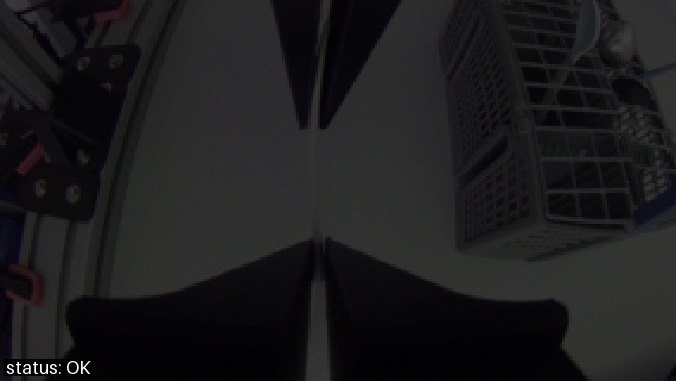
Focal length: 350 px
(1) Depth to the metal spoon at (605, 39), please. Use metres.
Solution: Roughly 0.177 metres from the viewpoint.
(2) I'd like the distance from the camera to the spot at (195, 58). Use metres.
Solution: That's 0.304 metres.
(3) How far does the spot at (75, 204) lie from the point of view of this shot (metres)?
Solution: The spot at (75, 204) sits about 0.209 metres away.
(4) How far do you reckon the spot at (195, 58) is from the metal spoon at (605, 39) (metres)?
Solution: Just about 0.352 metres.
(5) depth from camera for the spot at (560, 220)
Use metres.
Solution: Maybe 0.146 metres.
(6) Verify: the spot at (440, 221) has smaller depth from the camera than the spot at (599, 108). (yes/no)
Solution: No
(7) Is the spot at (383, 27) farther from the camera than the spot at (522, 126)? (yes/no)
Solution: No
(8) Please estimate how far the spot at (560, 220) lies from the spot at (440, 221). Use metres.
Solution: Around 0.126 metres.
